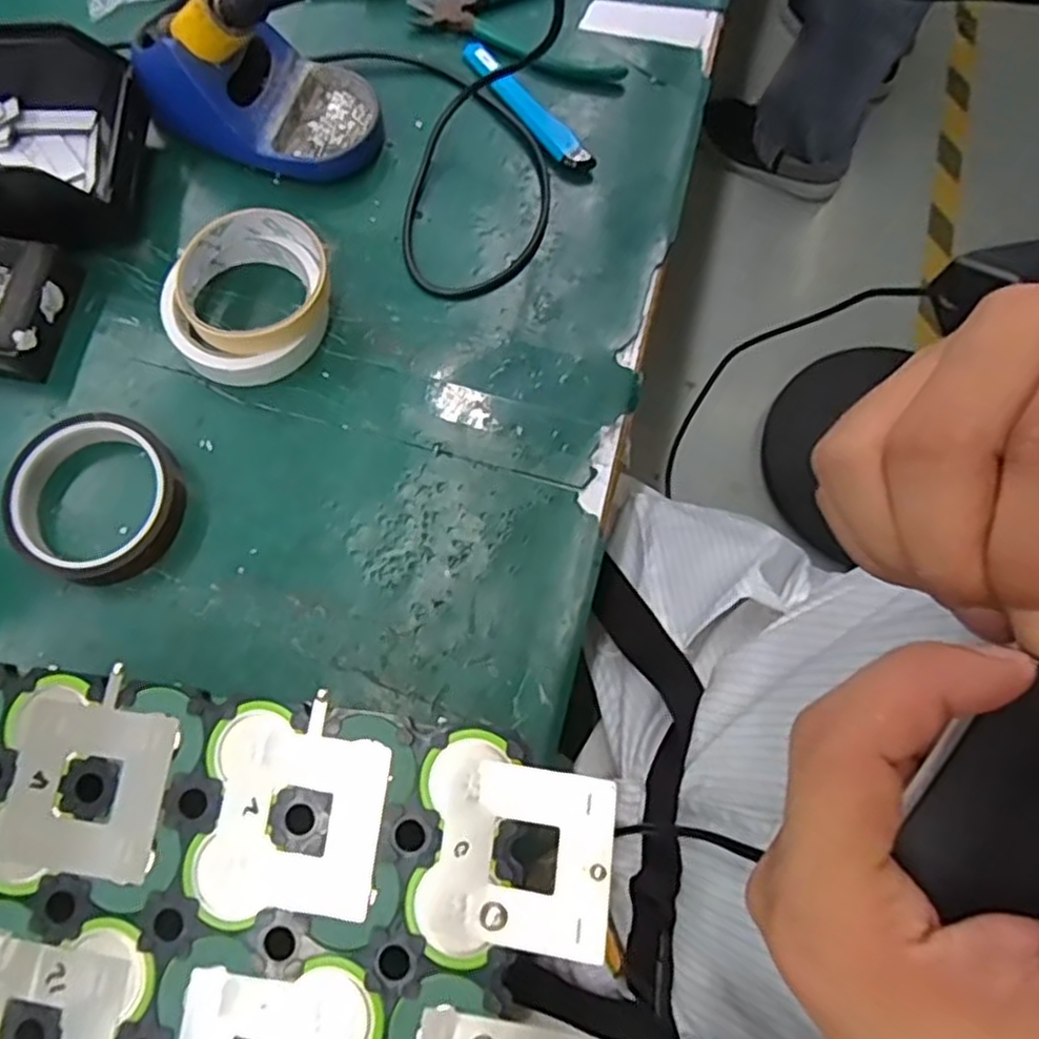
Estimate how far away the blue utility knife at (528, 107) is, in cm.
47.7
